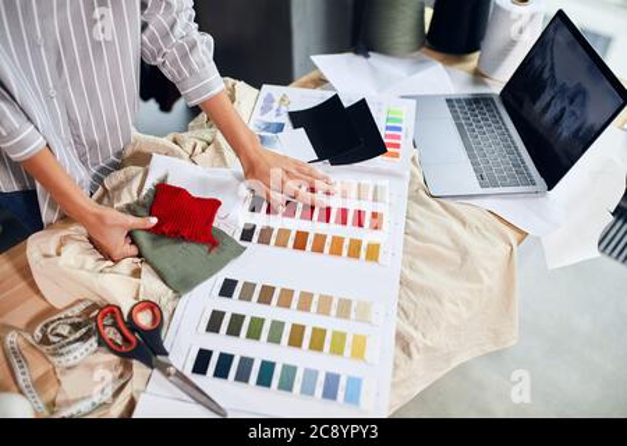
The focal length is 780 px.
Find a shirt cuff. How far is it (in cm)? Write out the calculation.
Position in the image: (201, 85)
Opposite edges: (183, 96), (219, 74)
Span in the image = √((219 − 183)² + (96 − 74)²) = 42 px
Actual span ≈ 6.8 cm
Distance from the camera = focal length × actual span / span in the image = 780 × 6.8 / 42 = 126.3 cm
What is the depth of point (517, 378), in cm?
173.7
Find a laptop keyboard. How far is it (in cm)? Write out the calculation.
Position in the image: (489, 144)
Opposite edges: (461, 98), (514, 186)
Span in the image = √((514 − 461)² + (186 − 98)²) = 103 px
Actual span ≈ 17.4 cm
Distance from the camera = focal length × actual span / span in the image = 780 × 17.4 / 103 = 131.8 cm
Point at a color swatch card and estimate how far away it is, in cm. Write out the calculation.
Position in the image: (294, 297)
Opposite edges: (244, 414), (347, 166)
Span in the image = √((347 − 244)² + (414 − 166)²) = 269 px
Actual span ≈ 37.2 cm
Distance from the camera = focal length × actual span / span in the image = 780 × 37.2 / 269 = 107.9 cm
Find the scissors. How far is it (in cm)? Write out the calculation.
Position in the image: (146, 346)
Opposite edges: (105, 307), (226, 416)
Span in the image = √((226 − 105)² + (416 − 307)²) = 163 px
Actual span ≈ 21.5 cm
Distance from the camera = focal length × actual span / span in the image = 780 × 21.5 / 163 = 102.9 cm
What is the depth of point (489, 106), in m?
1.41
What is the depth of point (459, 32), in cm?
153.0
